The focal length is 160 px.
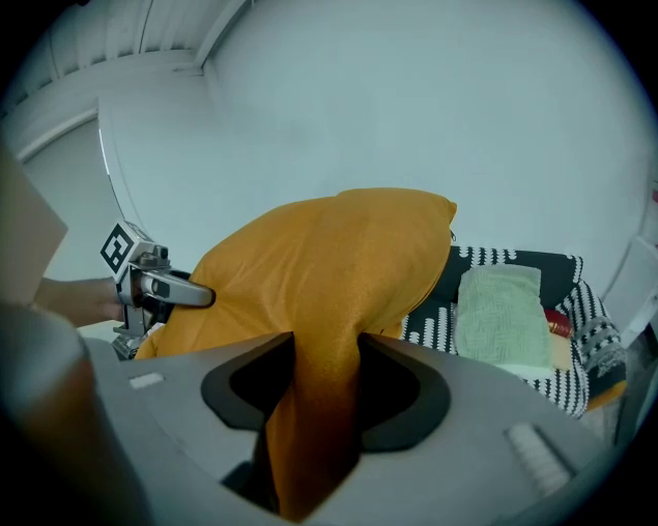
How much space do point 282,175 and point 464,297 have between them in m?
1.541

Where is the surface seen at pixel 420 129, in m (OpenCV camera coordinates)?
(0.480, -0.697, 0.602)

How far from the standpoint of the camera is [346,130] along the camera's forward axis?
2.572 ft

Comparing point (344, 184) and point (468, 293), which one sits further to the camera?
point (344, 184)

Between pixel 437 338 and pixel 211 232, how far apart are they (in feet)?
6.371

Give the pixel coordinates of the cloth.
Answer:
(314, 412)

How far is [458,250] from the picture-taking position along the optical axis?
81.2 cm

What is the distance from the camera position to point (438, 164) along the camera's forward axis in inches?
25.87

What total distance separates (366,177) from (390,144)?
0.802ft

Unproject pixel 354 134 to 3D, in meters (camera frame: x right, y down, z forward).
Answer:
(0.158, -0.776, 0.776)

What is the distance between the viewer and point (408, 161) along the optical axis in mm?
730

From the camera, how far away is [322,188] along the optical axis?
1.077m

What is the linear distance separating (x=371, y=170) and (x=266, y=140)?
899mm

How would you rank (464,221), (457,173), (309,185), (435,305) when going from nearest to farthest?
1. (457,173)
2. (464,221)
3. (435,305)
4. (309,185)

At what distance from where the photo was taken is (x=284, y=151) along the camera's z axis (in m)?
1.033

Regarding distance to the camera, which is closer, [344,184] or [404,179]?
[404,179]

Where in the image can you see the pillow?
(320, 271)

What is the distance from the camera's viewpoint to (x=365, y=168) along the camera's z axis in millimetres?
869

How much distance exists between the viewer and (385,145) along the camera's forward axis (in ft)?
2.428
